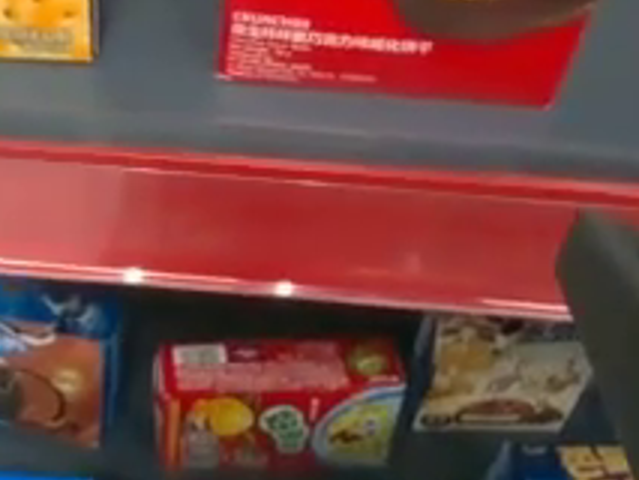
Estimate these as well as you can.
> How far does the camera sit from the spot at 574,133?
301 mm
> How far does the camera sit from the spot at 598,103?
312 mm
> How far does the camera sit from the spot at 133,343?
661 mm
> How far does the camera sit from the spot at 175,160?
275 mm
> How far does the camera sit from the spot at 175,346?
616 mm
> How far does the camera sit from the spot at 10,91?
280 mm
